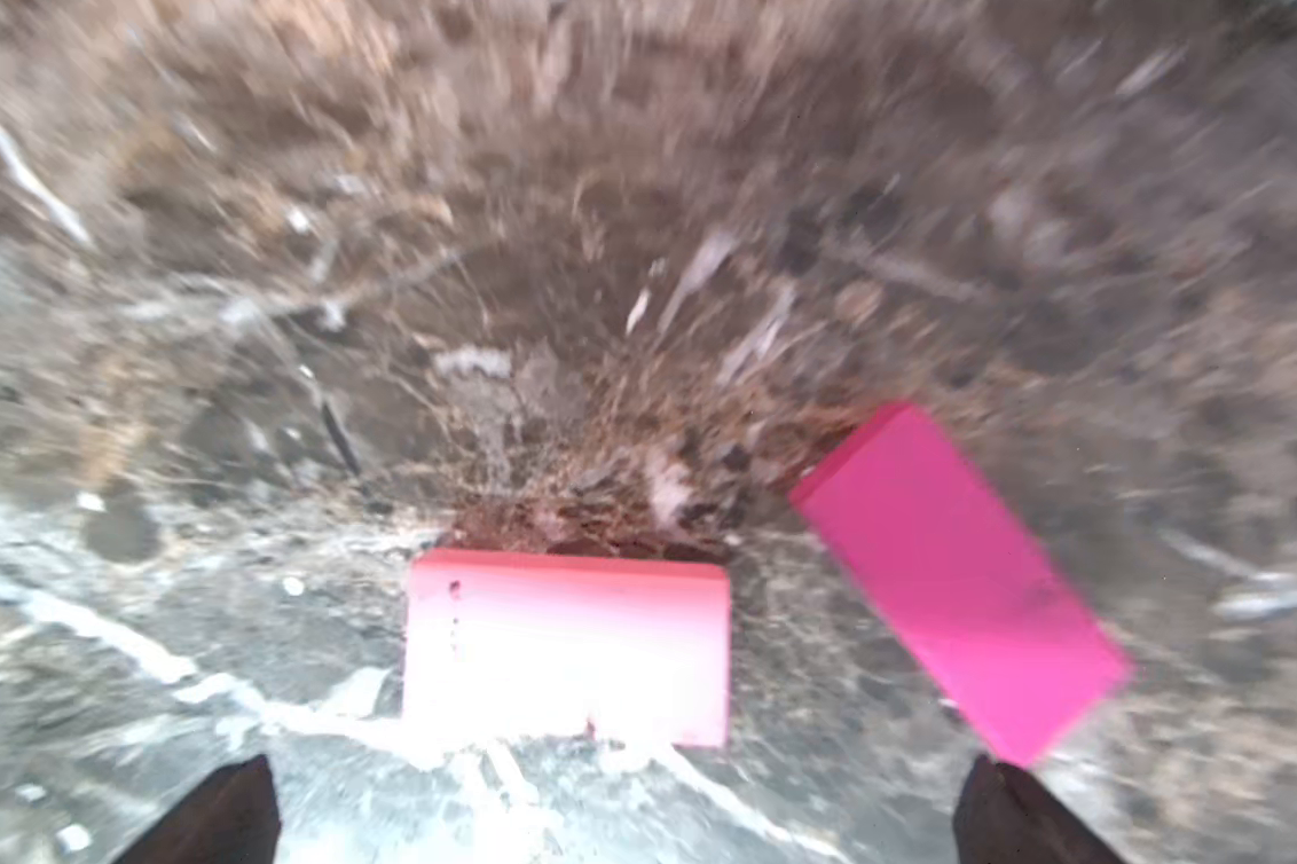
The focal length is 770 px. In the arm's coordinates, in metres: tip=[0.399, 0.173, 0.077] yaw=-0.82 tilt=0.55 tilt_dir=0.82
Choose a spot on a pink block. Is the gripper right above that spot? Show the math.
Pink block: pixel (567, 648)
Going straight down, the gripper lands at: (624, 679)
Offset right in the picture ≈ -0.010 m
Offset up in the picture ≈ 0.005 m
Picture right, in the arm's axes = (cos(yaw), sin(yaw)) = (cos(-0.82), sin(-0.82)) = (0.682, -0.731)
Picture up, in the arm's axes = (-sin(yaw), cos(yaw)) = (0.731, 0.682)
Move = offset right × picture right + offset up × picture up = -0.010 × (0.682, -0.731) + 0.005 × (0.731, 0.682) = (-0.003, 0.011) m
Goal = tip + move = (0.399, 0.173) + (-0.003, 0.011) = (0.396, 0.184) m
Distance to move = √((-0.003)² + 0.011²) = 0.011 m
Lined up (within 0.02 m)? 0.011 < 0.02, so yes
